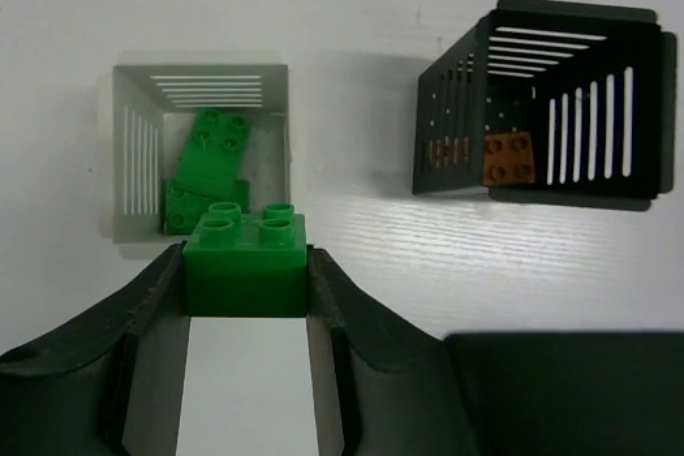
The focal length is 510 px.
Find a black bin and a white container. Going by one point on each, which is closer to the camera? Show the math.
Black bin: pixel (546, 107), depth ≈ 30.3 cm
White container: pixel (153, 95), depth ≈ 26.6 cm
Comparison: 26.6 < 30.3
Answer: white container
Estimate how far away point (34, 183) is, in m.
0.315
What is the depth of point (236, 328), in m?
0.311
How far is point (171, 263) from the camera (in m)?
0.125
